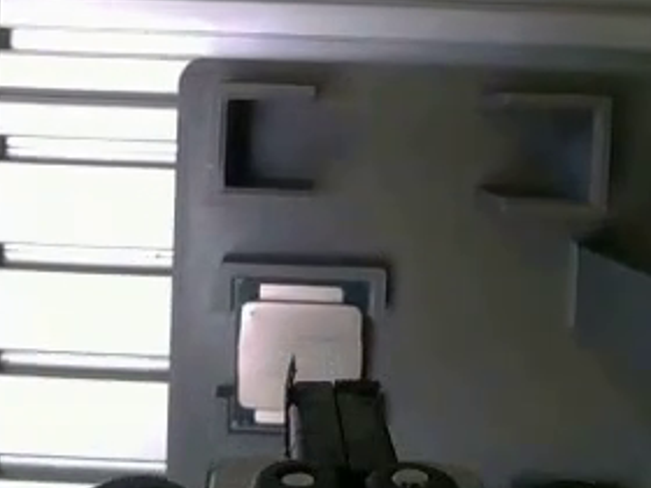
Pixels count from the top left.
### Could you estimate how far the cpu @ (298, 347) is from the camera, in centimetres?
32.2

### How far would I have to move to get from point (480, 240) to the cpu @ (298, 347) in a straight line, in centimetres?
7.5

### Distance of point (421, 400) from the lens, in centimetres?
34.3

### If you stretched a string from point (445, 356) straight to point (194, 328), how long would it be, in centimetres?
9.1

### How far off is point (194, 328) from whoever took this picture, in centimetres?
33.4

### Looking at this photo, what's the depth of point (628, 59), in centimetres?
33.4

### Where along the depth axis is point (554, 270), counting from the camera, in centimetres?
33.8

